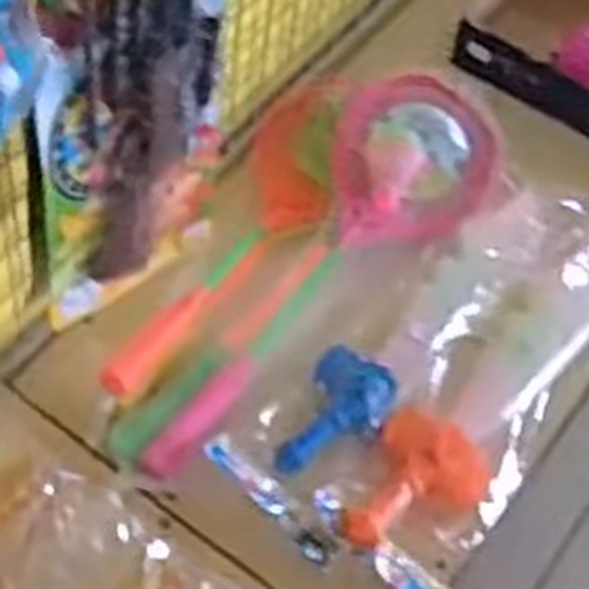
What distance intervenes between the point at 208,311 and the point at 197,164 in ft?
0.805

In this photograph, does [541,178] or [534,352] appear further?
[541,178]

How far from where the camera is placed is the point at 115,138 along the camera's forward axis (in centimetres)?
84.4

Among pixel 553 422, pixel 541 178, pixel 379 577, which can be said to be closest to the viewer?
pixel 379 577

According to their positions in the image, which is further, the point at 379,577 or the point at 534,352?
the point at 534,352

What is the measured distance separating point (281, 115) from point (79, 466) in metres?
0.443

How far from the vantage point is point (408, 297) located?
1.212 meters

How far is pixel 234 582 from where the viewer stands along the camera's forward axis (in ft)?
3.419

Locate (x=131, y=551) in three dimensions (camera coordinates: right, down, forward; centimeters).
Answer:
(-12.8, 20.1, 102.2)

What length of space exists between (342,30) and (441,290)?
1.139 feet

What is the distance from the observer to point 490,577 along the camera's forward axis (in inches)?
57.87

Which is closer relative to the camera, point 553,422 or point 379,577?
point 379,577

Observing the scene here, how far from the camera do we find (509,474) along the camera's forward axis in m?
1.128

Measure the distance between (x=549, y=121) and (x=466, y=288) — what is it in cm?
25.5

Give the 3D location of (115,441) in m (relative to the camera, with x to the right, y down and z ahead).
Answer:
(-0.150, 0.123, 1.087)

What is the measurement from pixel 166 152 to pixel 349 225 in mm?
395

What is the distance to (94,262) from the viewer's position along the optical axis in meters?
0.921

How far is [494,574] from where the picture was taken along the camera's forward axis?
147.2 centimetres

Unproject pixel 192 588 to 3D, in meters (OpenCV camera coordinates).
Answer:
(-0.080, 0.227, 1.021)

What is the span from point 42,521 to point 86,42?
43.7 cm

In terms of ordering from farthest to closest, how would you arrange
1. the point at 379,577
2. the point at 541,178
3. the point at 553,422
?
1. the point at 541,178
2. the point at 553,422
3. the point at 379,577

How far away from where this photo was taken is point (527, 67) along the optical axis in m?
1.383

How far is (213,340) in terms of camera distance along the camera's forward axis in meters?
1.144
